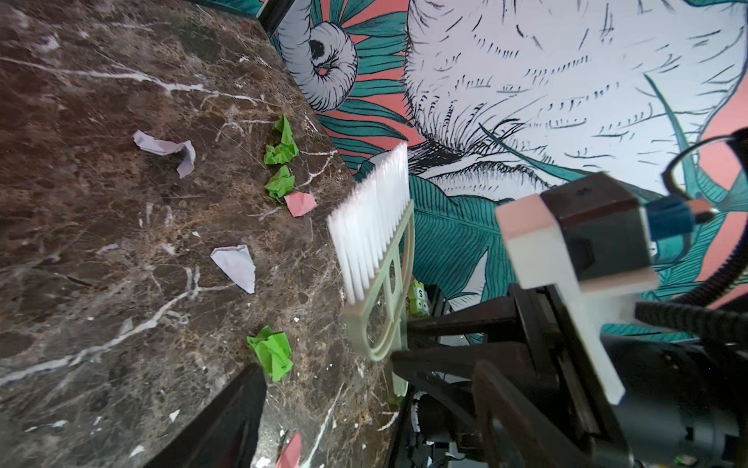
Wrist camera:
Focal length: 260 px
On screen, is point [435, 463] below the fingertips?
Yes.

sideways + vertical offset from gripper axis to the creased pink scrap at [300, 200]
The gripper should go 0.101 metres to the left and 0.066 metres down.

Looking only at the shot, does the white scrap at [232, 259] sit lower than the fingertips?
No.

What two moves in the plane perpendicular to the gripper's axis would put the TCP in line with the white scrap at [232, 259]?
Aligning the claw with the white scrap at [232, 259] in the end effector's frame takes 0.155 metres to the left and 0.084 metres down.

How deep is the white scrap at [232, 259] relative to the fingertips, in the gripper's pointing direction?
Roughly 0.202 metres.

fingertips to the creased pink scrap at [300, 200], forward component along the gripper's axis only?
0.332 metres ahead.

